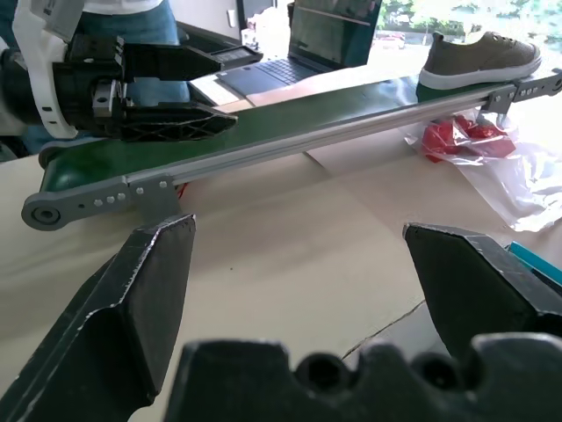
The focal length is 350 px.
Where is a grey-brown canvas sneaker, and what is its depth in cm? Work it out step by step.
Pixel: (496, 59)
Edges: (426, 61), (540, 59)
Apparent span = sqrt((540 - 426)**2 + (61 - 59)**2) = 114 px
Actual span ~ 13.9 cm
Depth = focal length * actual span / apparent span = 350 * 13.9 / 114 = 42.7 cm
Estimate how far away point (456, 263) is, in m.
0.077
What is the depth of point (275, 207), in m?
0.384
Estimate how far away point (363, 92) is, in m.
0.430
